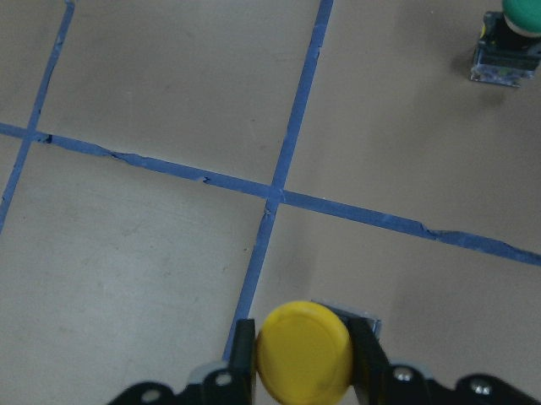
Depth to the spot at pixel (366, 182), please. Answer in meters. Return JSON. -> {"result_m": 0.278}
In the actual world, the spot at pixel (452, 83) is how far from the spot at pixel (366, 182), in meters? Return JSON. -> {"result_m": 0.091}
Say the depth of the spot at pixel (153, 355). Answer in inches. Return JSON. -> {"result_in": 11.7}
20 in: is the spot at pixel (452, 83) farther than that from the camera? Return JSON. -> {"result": false}
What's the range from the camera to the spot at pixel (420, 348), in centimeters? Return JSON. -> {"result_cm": 25.4}
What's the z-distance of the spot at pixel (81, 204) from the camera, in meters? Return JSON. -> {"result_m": 0.333}
